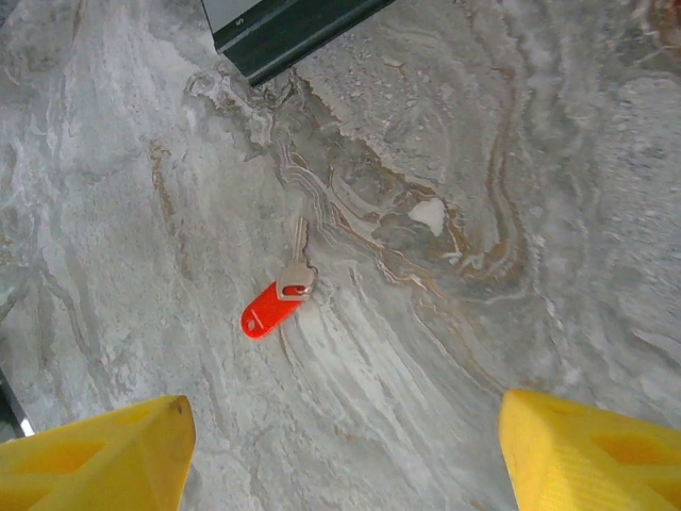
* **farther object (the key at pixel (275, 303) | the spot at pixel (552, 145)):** the key at pixel (275, 303)
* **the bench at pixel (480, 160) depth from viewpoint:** 8.9 inches
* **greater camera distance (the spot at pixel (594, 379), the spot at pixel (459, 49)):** the spot at pixel (459, 49)
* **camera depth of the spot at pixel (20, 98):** 16.1 inches
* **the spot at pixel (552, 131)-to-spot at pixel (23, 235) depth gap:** 5.7 inches
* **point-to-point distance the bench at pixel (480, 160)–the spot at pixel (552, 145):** 1.4 inches
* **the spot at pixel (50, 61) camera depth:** 15.9 inches
